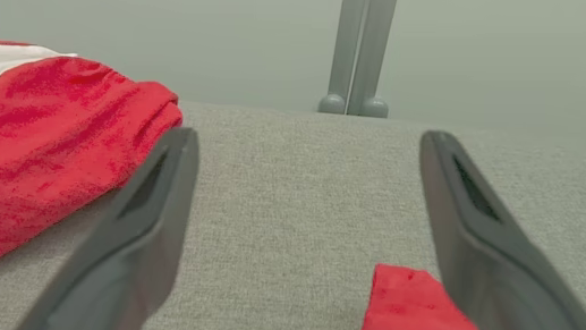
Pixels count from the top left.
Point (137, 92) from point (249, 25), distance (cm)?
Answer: Around 47 cm
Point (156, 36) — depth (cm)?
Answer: Around 77 cm
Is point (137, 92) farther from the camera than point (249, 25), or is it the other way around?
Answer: Point (249, 25)
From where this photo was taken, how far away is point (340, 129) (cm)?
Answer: Around 48 cm
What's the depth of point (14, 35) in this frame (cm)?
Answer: Around 75 cm
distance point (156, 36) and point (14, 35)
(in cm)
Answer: Around 20 cm
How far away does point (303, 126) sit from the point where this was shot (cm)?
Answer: Around 48 cm
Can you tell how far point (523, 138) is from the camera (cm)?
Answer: Around 51 cm
